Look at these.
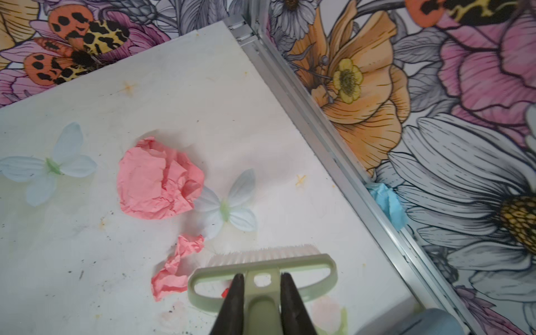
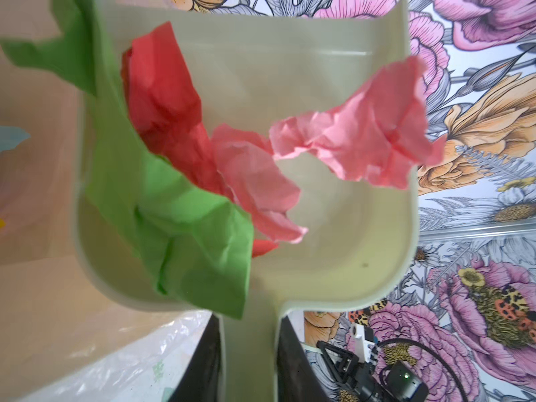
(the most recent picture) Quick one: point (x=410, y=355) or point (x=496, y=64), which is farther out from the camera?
point (x=410, y=355)
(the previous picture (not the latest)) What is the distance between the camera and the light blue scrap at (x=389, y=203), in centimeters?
~32.8cm
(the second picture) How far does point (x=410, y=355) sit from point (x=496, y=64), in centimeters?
~81.5cm
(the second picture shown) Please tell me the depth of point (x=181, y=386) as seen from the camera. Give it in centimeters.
~6.3cm
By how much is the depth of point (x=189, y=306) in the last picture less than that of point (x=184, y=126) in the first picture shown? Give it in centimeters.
20.9cm
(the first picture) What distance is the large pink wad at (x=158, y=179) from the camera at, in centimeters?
~23.4cm
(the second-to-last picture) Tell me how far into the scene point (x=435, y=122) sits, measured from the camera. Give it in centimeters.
~23.2cm
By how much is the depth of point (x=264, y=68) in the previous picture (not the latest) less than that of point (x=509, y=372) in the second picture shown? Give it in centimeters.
34.8cm
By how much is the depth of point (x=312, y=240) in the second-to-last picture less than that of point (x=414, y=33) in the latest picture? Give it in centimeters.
5.1cm
